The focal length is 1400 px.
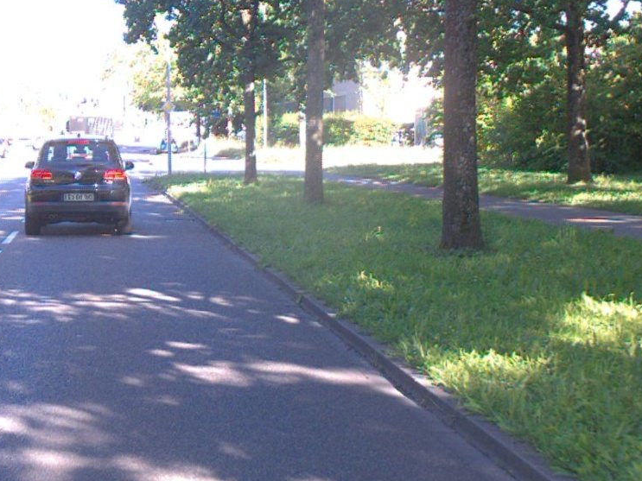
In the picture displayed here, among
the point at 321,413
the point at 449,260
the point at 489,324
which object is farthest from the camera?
the point at 449,260

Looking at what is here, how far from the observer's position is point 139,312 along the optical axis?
12.8 meters

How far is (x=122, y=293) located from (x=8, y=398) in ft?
20.1

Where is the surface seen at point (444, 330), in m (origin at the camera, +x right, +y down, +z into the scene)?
(0.89, 0.62, 10.47)

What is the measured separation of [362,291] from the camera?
42.3 feet

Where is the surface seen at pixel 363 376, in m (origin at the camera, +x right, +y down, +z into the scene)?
(0.28, 0.86, 9.58)

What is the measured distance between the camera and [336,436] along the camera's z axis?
752 centimetres

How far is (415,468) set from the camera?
684 centimetres

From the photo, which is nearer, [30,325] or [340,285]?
[30,325]

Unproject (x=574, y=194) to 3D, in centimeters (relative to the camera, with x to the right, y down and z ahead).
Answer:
(536, -97, 3081)

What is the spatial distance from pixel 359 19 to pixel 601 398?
30.2 meters

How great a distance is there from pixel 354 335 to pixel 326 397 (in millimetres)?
2661

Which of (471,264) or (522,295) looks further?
(471,264)

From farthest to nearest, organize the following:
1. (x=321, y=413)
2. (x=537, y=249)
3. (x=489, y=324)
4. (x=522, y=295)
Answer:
(x=537, y=249), (x=522, y=295), (x=489, y=324), (x=321, y=413)

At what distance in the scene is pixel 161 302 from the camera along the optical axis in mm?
13582

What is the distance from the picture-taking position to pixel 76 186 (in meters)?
22.6

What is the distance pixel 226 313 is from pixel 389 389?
4148 mm

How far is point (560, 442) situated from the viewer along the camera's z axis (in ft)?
22.8

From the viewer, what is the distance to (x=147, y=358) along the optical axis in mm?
10008

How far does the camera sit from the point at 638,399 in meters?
7.72

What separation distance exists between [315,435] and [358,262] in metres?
7.81

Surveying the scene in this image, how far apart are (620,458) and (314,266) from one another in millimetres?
8776

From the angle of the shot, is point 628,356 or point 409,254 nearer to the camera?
point 628,356
